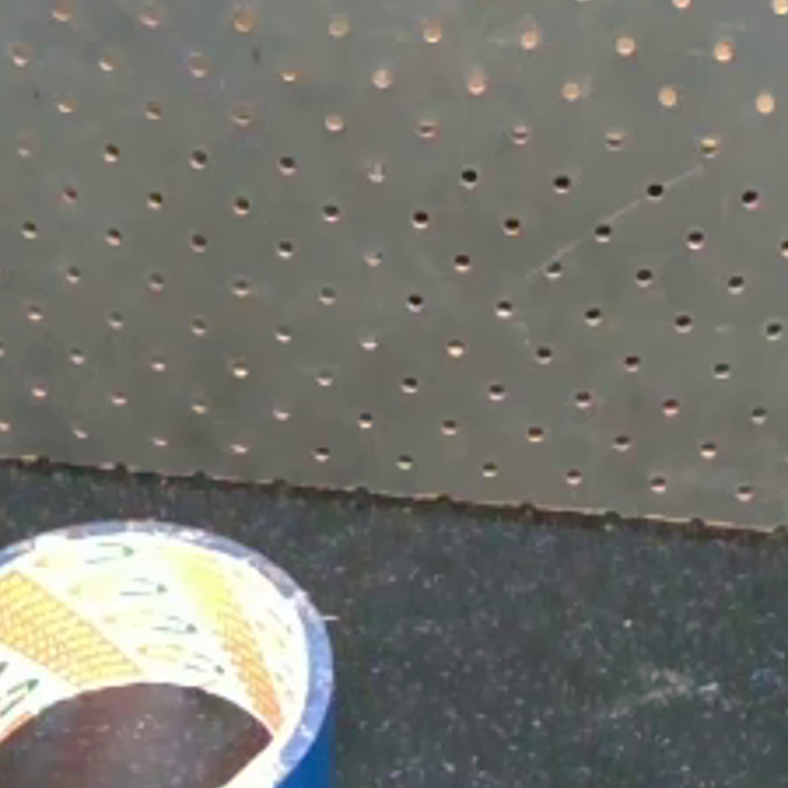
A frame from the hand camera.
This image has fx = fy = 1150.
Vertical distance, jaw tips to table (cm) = 15
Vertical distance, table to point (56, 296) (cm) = 6
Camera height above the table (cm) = 23
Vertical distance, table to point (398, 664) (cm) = 0
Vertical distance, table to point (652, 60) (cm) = 14
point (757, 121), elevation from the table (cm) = 12
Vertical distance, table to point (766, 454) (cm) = 3
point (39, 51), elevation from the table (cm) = 13
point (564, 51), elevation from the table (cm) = 14
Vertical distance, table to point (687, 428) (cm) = 3
